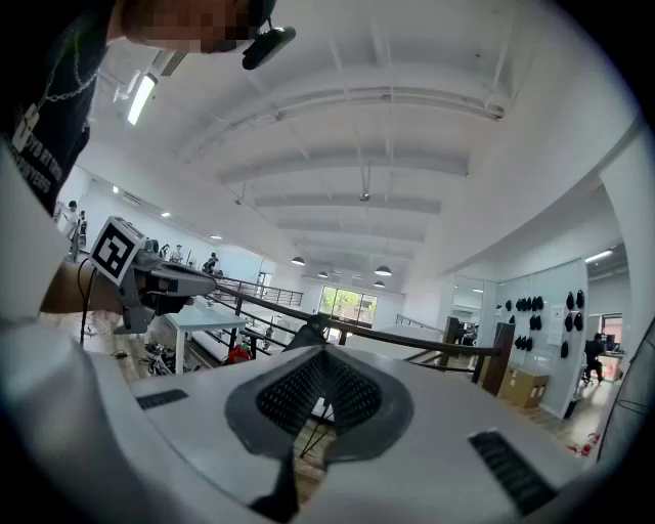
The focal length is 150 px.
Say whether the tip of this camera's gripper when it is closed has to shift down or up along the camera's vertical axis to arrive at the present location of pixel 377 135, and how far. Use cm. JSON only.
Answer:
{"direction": "up", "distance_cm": 211.6}

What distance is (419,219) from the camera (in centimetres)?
382.7

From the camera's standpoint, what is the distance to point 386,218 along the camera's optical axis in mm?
4273

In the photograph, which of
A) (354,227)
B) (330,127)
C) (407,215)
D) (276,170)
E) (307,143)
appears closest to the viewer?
(330,127)

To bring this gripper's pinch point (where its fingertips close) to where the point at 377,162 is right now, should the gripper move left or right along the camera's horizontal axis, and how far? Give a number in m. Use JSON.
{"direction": "right", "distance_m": 0.878}

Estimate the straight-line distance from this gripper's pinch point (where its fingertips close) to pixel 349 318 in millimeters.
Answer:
6585

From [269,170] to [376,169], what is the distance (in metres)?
2.282

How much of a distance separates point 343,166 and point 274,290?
4798 mm

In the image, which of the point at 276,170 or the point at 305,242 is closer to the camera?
the point at 276,170

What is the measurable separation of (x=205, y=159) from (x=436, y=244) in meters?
6.006

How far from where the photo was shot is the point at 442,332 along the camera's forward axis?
2349mm

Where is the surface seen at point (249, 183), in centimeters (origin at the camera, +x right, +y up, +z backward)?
(-220.9, 243.3, -382.4)

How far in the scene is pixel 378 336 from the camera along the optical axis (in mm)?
1318

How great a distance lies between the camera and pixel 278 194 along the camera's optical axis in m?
4.345

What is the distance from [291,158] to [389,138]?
6.263 ft

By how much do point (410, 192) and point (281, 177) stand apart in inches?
121.35

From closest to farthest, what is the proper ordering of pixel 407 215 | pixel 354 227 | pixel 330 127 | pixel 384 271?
pixel 330 127 → pixel 407 215 → pixel 384 271 → pixel 354 227

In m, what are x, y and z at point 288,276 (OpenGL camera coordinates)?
(-1.576, -0.325, -6.198)

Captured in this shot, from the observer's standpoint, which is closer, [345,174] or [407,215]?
[345,174]

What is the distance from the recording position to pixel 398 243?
211.75 inches

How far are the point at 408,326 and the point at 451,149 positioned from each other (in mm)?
3074

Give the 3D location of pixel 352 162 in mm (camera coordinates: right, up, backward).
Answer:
(462, 1914, -2436)

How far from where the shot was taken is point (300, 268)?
6544 millimetres

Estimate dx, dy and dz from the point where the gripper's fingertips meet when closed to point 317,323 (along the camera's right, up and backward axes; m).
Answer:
(-0.074, -0.444, -1.247)

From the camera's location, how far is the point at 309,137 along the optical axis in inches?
85.58

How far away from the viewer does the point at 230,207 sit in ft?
15.802

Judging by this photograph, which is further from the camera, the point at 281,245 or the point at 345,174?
the point at 281,245
